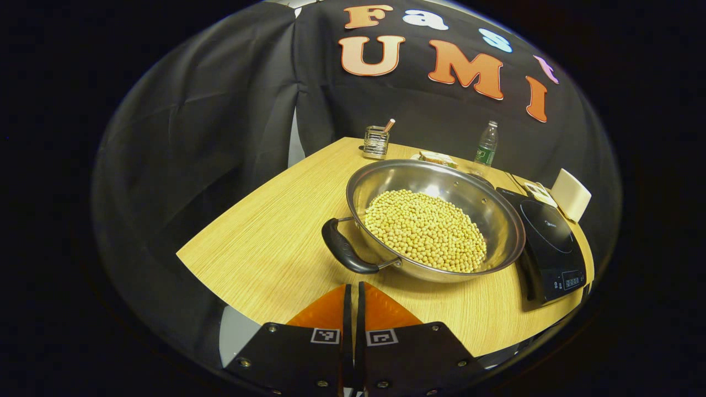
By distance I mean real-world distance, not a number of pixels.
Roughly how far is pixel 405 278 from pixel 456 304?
8.8 centimetres

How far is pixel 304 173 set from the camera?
439 millimetres

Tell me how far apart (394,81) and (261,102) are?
23.37 inches

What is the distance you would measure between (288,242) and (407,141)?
2.402ft

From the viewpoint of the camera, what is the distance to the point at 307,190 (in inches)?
14.67

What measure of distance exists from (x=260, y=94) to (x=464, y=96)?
34.62 inches

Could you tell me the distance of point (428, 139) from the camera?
27.73 inches

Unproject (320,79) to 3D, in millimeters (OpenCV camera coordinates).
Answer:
(-170, -715, 686)

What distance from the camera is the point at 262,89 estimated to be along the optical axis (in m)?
0.54

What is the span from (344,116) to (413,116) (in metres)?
0.34

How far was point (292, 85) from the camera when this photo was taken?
0.65 metres

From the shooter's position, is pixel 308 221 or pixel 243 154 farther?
pixel 243 154

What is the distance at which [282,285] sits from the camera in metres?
0.18

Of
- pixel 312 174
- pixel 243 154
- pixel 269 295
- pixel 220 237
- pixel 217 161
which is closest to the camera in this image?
pixel 269 295

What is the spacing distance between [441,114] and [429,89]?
141 millimetres

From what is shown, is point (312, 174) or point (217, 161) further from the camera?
point (217, 161)

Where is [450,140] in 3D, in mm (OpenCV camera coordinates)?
(444, -309, 658)

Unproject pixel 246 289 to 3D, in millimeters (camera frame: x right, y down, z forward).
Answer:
(-140, 133, 168)

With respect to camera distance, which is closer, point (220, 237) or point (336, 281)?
point (336, 281)

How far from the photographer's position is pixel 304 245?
0.25m

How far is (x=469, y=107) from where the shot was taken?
0.52 metres

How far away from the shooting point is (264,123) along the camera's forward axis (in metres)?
0.64

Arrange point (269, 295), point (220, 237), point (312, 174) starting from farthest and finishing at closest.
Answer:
point (312, 174) > point (220, 237) > point (269, 295)
